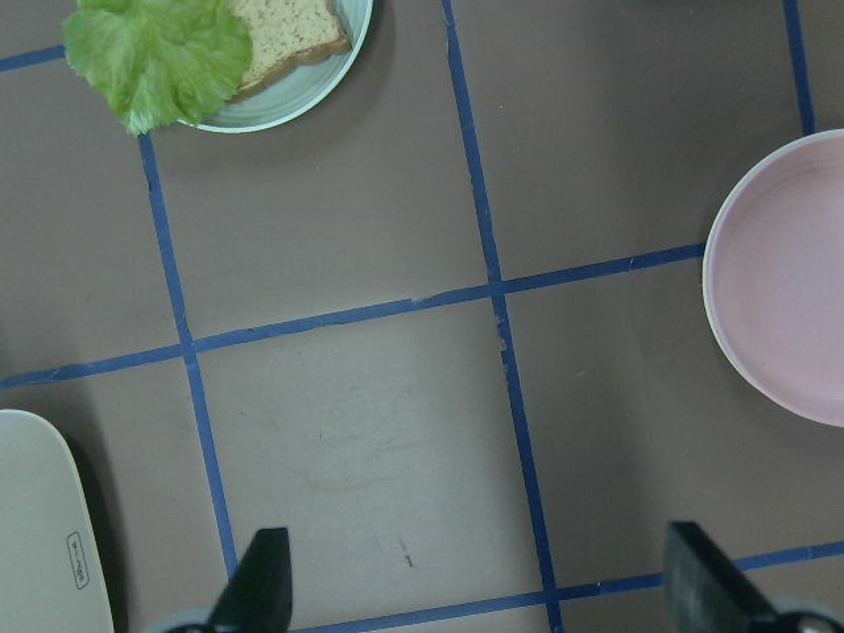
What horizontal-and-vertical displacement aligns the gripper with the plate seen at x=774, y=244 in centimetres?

23.6 cm to the right and 7.9 cm up should do it.

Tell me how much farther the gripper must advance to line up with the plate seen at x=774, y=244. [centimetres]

The plate seen at x=774, y=244: 29.1 cm.

